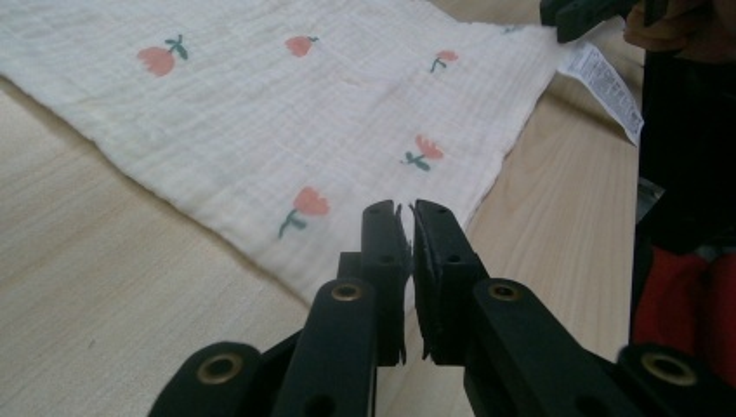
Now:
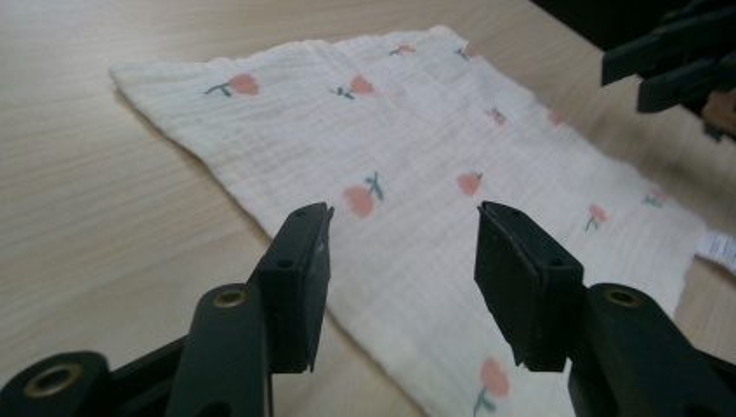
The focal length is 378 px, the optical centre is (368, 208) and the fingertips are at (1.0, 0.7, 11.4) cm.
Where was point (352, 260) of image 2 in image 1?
[141, 112]
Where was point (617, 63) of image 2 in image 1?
out of view
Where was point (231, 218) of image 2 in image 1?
out of view
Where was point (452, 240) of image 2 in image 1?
[273, 94]
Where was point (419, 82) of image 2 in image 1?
out of view
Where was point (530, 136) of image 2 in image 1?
[380, 8]
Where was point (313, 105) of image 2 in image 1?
out of view
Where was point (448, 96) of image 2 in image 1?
out of view
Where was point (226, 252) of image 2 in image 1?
out of view
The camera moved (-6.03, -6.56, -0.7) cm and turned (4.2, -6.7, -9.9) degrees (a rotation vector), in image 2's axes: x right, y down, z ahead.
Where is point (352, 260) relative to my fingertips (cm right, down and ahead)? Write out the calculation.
Match in image 1: (141, 112)
Lens distortion: small
With the camera's turn undone = (141, 112) rotated by (-4.2, 6.7, 9.9) degrees = (216, 115)
Disparity in y = 115 - 260 = -145 px
Pixels from centre = 115 - 208 = -93 px
Depth = (focal length * move down - pixels from centre * move ahead) / disparity = (378 * (-6.56) - (-93) * (-0.7)) / (-145) = (-2479.68 - 65.1) / (-145) = -2544.78 / (-145) = 17.6 cm
Right of the camera = (x - centre x) * depth / focal length = (352 - 368) * 17.6 / 378 = -0.7 cm
Down from the camera = (y - centre y) * depth / focal length = (260 - 208) * 17.6 / 378 = 2.4 cm
Offset = (right, down, depth) - fingertips = (-0.7, 2.4, 17.6) - (1.0, 0.7, 11.4) = (-1.7, 1.7, 6.2) cm
Between the fingers? no
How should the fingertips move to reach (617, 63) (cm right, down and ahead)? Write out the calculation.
Match in image 1: out of view, so can't triangulate
Depth ~ 27.6 cm
Right of the camera ~ 18.4 cm
Down from the camera ~ -10.7 cm
Offset = (right, down, depth) - fingertips = (18.4, -10.7, 27.6) - (1.0, 0.7, 11.4) = (17.4, -11.4, 16.2) cm
Between the fingers? no
